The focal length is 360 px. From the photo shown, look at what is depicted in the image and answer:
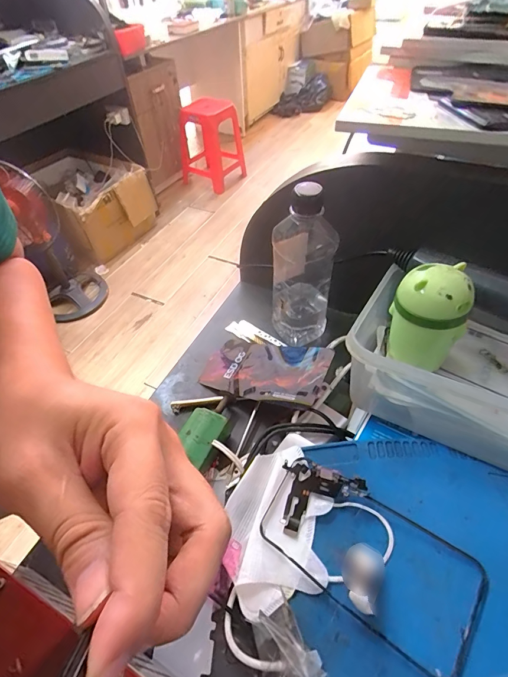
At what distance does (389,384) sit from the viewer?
0.314 m

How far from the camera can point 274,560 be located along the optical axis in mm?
279

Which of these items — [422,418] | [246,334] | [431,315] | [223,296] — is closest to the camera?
[431,315]

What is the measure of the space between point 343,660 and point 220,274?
5.639 feet

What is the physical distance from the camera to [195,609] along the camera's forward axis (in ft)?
0.438

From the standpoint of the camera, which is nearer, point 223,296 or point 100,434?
point 100,434

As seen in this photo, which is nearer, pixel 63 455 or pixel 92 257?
pixel 63 455

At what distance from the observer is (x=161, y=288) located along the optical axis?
1.869m

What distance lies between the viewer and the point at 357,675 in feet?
0.760

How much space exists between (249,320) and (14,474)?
36.9 cm

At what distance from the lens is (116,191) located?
1800 millimetres

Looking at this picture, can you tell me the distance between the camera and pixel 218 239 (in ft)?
6.939

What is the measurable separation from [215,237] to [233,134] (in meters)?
0.884

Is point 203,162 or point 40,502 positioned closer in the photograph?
point 40,502

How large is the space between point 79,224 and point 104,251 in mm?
183

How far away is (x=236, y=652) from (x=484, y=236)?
44.5 cm

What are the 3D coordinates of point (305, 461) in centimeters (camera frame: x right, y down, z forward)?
(4.4, 10.7, 30.9)

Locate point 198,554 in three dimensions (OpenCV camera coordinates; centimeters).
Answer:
(-2.2, 8.7, 14.4)

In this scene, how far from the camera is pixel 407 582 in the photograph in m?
0.246

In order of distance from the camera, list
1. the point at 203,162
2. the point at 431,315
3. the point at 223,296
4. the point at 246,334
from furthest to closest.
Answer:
the point at 203,162 > the point at 223,296 > the point at 246,334 > the point at 431,315

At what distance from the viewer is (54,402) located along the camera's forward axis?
16.5cm

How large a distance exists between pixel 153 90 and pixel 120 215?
2.676ft

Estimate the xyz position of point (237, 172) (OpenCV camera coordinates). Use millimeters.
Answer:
(-122, -1202, 2580)
